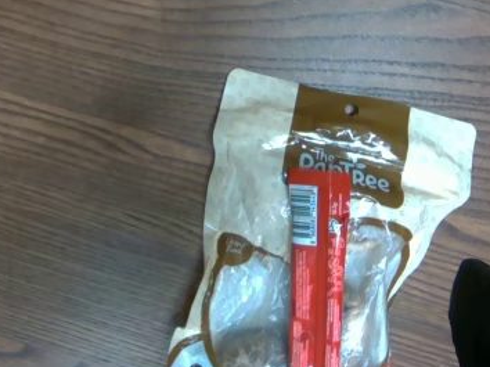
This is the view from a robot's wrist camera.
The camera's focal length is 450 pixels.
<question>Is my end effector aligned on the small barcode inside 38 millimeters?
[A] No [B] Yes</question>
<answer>A</answer>
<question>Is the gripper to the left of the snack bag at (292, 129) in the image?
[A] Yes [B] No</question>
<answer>A</answer>
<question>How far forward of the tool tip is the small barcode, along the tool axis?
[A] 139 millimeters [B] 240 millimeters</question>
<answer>A</answer>
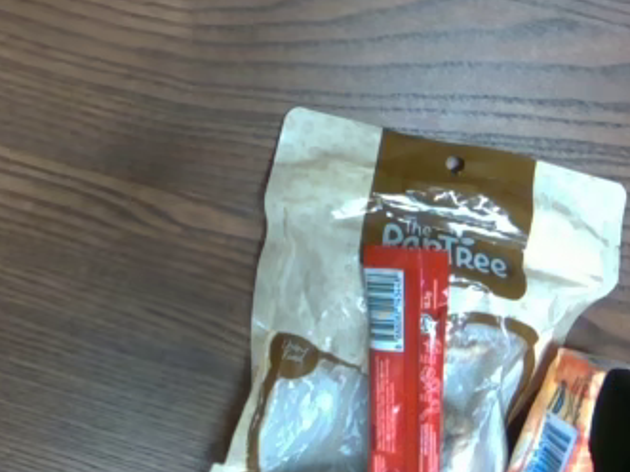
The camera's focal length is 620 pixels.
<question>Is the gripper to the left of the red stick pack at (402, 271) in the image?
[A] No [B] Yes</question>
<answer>B</answer>
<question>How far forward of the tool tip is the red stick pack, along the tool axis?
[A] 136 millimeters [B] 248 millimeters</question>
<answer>A</answer>
